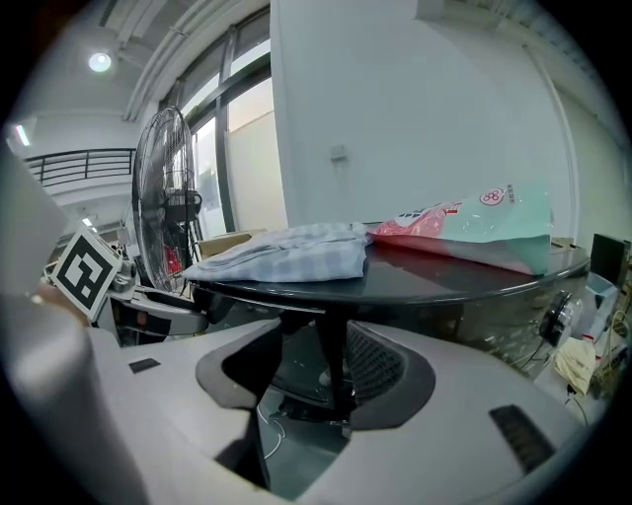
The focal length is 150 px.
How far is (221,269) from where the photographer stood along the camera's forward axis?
0.500 ft

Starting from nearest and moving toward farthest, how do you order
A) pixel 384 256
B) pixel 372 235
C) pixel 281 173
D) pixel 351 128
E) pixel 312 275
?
pixel 312 275 → pixel 384 256 → pixel 372 235 → pixel 351 128 → pixel 281 173

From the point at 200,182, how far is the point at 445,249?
2.442 metres

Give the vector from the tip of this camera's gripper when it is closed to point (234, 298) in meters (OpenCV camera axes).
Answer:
(-0.075, -0.005, 0.032)

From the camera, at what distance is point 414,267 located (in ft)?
0.388

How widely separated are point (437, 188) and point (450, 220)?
774mm

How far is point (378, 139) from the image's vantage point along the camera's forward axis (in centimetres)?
65.0

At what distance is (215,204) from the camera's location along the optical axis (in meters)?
1.617

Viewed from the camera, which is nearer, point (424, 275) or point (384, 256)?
point (424, 275)

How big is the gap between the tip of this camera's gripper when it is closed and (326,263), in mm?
48

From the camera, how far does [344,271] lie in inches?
4.59

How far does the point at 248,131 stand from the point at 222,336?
1869 millimetres

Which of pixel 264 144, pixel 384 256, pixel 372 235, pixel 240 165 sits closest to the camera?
pixel 384 256

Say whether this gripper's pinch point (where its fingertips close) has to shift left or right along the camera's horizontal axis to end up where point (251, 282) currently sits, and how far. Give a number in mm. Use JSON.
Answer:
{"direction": "left", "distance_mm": 58}

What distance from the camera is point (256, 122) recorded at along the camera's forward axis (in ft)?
3.864

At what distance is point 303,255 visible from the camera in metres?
0.131

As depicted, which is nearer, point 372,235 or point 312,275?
point 312,275

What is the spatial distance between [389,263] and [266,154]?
1551 mm

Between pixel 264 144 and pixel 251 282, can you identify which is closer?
pixel 251 282

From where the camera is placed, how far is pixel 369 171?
0.718 m

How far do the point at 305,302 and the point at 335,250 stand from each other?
0.162ft

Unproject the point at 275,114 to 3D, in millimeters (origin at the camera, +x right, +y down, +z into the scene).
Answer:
(-264, -909, 766)

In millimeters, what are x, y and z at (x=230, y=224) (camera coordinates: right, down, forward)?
(-990, -322, 1605)

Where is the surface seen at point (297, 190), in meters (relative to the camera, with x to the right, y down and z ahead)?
(-0.106, -0.377, 0.880)

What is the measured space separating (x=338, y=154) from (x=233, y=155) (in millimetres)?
1327

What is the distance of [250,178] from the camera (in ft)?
4.516
